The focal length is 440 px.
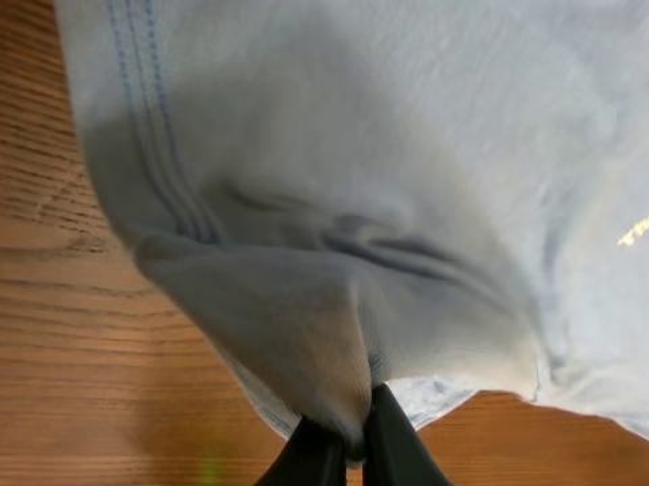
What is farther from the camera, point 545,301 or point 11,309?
point 545,301

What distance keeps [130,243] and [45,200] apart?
0.084 ft

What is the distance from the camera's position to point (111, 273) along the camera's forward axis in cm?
15.0

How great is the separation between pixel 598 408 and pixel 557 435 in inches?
1.35

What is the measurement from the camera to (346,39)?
0.396 ft

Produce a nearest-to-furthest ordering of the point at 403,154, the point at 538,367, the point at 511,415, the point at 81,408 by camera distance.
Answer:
the point at 403,154 → the point at 81,408 → the point at 538,367 → the point at 511,415

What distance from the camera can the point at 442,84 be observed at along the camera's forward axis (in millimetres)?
134

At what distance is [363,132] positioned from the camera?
0.456ft

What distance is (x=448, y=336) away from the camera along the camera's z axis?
0.192 meters

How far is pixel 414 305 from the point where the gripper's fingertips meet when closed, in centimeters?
9.0

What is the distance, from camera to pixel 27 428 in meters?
0.187

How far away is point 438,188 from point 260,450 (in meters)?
0.164

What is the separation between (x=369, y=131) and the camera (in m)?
0.139

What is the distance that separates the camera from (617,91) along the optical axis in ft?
0.483

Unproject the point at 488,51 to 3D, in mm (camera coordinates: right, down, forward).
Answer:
(51, -59, 131)

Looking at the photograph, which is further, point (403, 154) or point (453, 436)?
point (453, 436)

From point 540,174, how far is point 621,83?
41mm

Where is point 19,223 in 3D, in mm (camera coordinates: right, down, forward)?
(-89, -6, 135)

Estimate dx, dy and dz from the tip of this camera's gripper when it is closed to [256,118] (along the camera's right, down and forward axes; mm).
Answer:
(-26, -70, 35)

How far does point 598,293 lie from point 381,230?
0.130m

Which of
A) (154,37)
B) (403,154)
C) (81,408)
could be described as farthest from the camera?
(81,408)

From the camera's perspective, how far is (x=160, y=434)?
0.676 feet

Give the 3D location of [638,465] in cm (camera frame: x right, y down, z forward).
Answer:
(27.7, 19.6, 36.2)

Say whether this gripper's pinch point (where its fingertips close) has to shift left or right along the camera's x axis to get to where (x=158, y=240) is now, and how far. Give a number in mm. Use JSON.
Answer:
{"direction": "left", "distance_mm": 60}

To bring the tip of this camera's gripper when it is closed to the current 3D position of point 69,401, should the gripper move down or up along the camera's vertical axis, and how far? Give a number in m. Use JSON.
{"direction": "down", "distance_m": 0.029}

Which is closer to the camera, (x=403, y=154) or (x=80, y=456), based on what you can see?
(x=403, y=154)

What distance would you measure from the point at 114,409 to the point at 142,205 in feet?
0.331
